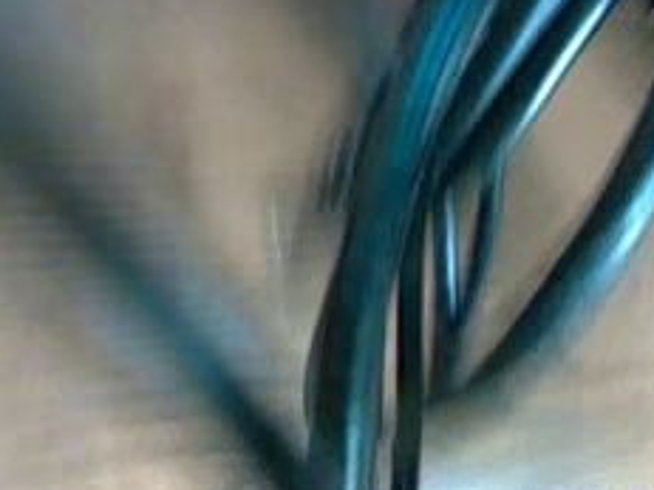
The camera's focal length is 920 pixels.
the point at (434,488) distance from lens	41.2 cm
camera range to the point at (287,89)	35.9 cm
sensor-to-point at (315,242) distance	36.5 cm
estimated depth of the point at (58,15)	28.5 cm
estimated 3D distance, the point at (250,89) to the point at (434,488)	19.6 cm
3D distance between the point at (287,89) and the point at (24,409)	15.9 cm
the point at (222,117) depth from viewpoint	33.2 cm
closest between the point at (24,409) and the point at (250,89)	The point at (24,409)
